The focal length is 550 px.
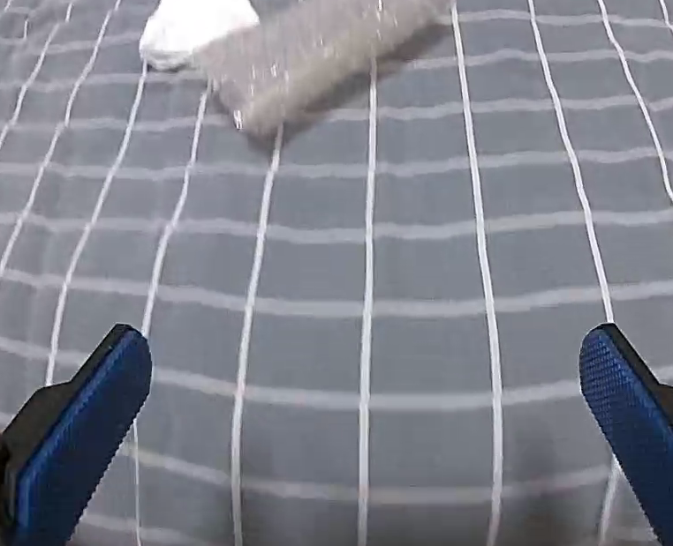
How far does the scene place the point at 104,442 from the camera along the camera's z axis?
0.304ft

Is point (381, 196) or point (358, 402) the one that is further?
point (381, 196)

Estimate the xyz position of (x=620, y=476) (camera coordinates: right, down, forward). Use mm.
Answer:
(110, 86, 186)

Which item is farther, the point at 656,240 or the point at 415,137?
the point at 415,137

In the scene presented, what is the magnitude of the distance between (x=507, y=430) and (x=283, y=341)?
94 millimetres

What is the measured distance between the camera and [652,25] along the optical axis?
0.911ft

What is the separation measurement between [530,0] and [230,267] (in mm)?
246

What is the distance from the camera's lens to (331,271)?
0.230 metres

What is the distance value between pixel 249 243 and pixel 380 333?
0.074m

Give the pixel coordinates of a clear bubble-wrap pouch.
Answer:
(330,50)

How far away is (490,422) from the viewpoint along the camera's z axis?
0.638 ft

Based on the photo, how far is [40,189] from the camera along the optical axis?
0.924 feet

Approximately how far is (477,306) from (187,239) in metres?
0.135

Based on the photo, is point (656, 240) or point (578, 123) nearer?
point (656, 240)

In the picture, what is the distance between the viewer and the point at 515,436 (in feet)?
0.631

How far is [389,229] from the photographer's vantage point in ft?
0.774

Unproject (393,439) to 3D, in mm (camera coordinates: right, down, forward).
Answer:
(20, 63, 198)

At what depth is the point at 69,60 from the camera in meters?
0.334

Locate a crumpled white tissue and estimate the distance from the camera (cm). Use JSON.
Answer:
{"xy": [193, 15], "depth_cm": 31.6}
